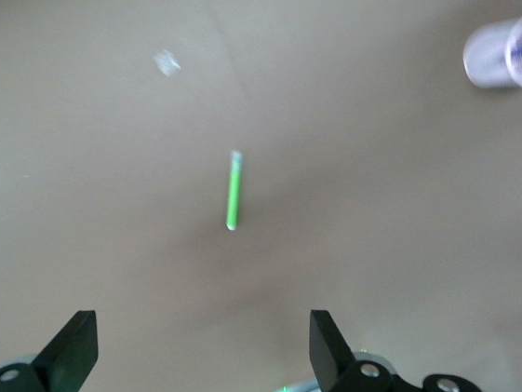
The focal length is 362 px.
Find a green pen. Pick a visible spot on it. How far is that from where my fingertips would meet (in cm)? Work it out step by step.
Where the fingertips would meet: pixel (204, 318), depth ≈ 16.4 cm
Green pen: pixel (233, 189), depth ≈ 60.0 cm
Forward = object depth - fingertip depth = 60.0 - 16.4 = 43.6 cm
Right of the fingertips ≈ 2.0 cm
Down from the fingertips ≈ -5.0 cm
Distance = √(forward² + right² + down²) = √(43.6² + 2.0² + (-5.0)²) = 43.9 cm
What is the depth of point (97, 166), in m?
0.599
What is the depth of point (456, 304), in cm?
65.3
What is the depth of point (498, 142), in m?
0.586
